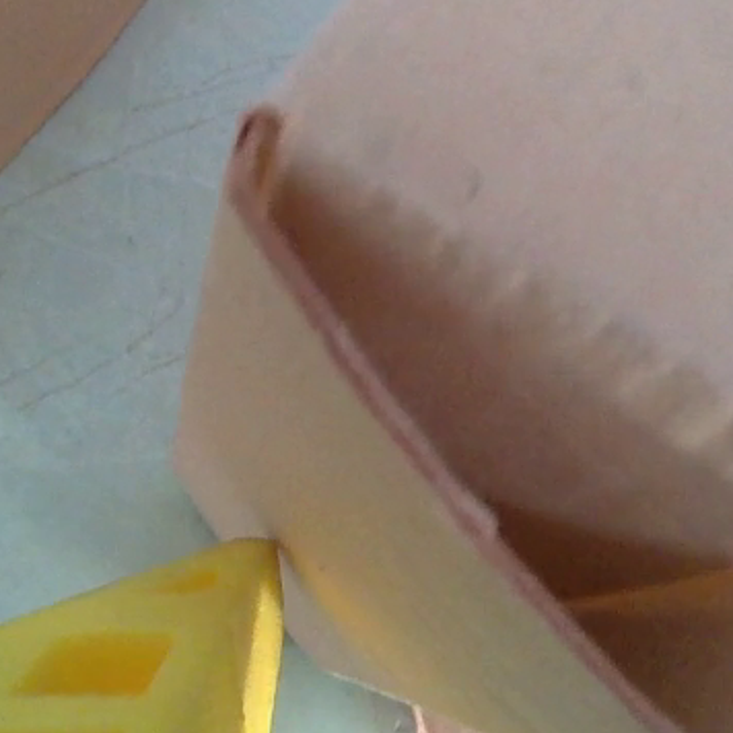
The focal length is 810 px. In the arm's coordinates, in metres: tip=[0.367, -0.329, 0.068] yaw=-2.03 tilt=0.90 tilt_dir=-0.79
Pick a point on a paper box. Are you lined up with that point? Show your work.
Paper box: at (643, 194)
Where the gripper would land if lowered vertically: (411, 584)
Offset right in the image ≈ -0.011 m, after correcting for the viewing angle (in raw pixels, the point is right of the landing spot)
Offset up in the image ≈ 0.018 m
Image right, in the arm's axes = (cos(yaw), sin(yaw)) = (cos(-2.03), sin(-2.03)) = (-0.443, -0.896)
Image up, in the arm's axes = (-sin(yaw), cos(yaw)) = (0.896, -0.443)
Move = offset right × image right + offset up × image up = -0.011 × (-0.443, -0.896) + 0.018 × (0.896, -0.443) = (0.021, 0.002) m
New position = tip + move = (0.367, -0.329) + (0.021, 0.002) = (0.388, -0.327) m
Length of the move = √(0.021² + 0.002²) = 0.021 m
Lined up (within 0.02 m)? 0.021 ≥ 0.02, so no
